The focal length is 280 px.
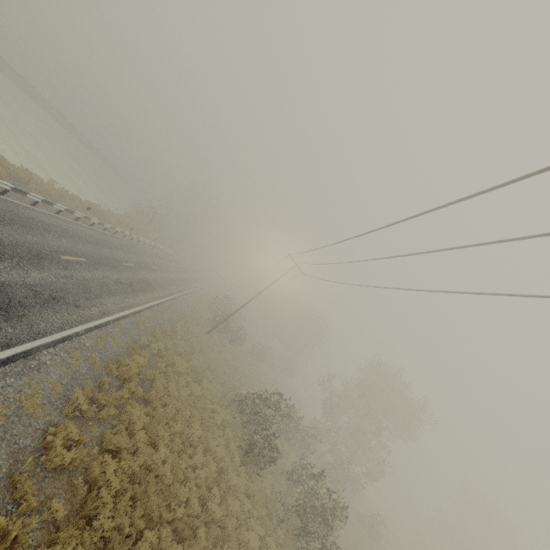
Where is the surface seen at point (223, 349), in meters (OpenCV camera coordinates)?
(-5.54, 7.92, 29.28)

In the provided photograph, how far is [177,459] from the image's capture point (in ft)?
31.3

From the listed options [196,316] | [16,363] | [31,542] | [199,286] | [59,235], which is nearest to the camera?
[31,542]

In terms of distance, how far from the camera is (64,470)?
6.43m

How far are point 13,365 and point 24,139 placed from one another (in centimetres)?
2734

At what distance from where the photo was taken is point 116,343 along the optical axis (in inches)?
488

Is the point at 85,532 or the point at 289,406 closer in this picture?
the point at 85,532

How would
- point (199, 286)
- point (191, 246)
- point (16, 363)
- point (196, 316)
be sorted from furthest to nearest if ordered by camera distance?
point (191, 246) → point (199, 286) → point (196, 316) → point (16, 363)

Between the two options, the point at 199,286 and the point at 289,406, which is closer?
the point at 289,406

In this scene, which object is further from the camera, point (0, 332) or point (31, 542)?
point (0, 332)

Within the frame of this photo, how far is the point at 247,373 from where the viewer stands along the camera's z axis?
1195 inches

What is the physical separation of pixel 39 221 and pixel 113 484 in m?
13.1

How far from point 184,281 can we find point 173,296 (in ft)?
37.8

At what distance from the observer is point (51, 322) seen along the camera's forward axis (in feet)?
30.8

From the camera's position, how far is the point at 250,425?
19.6m

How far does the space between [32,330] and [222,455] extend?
9.29m
